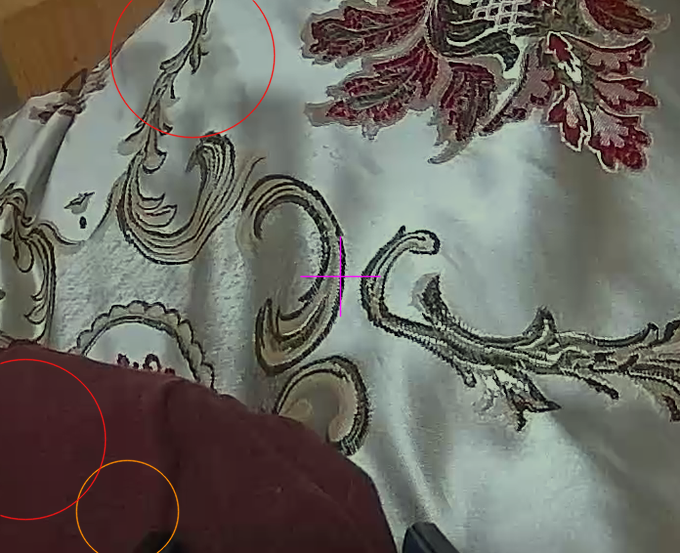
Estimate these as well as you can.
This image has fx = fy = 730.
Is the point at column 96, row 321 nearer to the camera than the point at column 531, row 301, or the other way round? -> the point at column 531, row 301
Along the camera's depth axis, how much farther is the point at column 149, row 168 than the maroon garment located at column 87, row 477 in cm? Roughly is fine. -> 17 centimeters
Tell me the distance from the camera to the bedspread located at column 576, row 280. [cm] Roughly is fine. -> 19 centimeters
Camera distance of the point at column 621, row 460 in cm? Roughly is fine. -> 15 centimeters
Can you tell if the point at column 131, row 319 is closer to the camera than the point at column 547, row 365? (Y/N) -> N
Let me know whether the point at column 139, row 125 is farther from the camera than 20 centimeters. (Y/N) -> Y
